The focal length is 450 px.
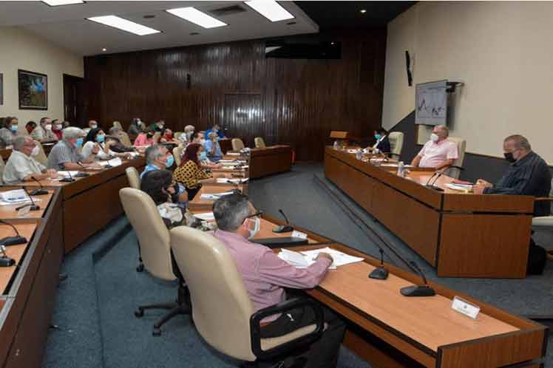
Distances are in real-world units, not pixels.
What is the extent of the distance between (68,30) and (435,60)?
27.2ft

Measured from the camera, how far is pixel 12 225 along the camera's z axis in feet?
8.35

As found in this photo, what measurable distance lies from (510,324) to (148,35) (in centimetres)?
1194

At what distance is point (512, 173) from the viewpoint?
13.8ft

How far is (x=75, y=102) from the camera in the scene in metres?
14.2

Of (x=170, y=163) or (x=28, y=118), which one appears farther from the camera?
(x=28, y=118)

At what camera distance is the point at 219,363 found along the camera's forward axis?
2.61 m

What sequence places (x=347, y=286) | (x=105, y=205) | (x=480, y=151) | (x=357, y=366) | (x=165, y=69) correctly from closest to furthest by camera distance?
(x=347, y=286)
(x=357, y=366)
(x=105, y=205)
(x=480, y=151)
(x=165, y=69)

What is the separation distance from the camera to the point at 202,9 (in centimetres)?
948

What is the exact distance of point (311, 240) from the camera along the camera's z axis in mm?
2719

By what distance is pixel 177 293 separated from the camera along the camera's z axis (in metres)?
3.58

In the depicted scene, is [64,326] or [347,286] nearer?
[347,286]

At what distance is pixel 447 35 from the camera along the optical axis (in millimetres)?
8953

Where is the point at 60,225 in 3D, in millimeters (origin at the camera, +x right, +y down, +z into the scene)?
(-1823, 352, 3822)

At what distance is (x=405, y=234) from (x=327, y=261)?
2713 millimetres

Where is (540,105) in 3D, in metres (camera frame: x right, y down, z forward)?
(3.51, -1.05, 6.03)

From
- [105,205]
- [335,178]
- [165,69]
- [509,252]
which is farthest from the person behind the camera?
[165,69]

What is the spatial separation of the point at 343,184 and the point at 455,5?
4010 millimetres

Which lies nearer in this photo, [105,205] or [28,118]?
[105,205]

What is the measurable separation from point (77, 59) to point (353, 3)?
8.63 m

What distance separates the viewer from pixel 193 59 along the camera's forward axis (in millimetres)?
14180

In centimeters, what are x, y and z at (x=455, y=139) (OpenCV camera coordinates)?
(255, -64, 645)

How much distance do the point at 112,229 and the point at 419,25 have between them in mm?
8497
